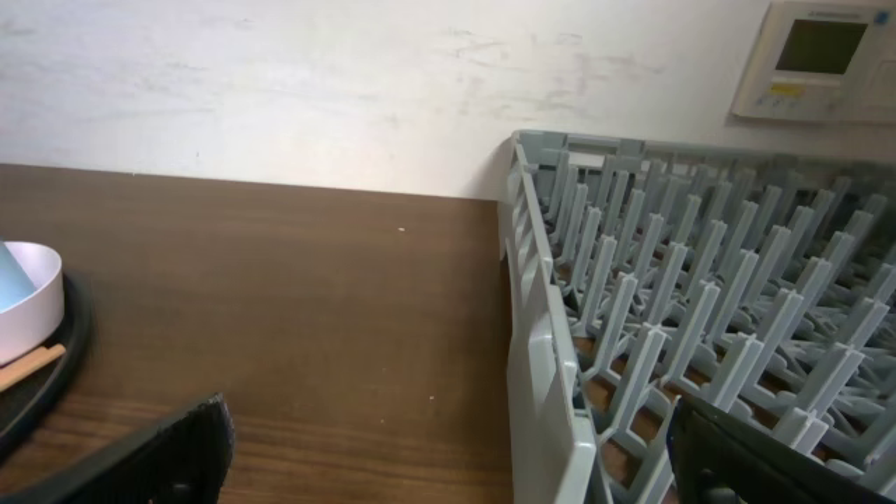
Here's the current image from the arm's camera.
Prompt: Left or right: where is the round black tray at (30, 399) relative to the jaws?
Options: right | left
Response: left

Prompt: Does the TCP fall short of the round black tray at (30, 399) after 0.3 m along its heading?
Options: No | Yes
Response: No

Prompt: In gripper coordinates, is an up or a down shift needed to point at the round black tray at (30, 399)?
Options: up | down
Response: down

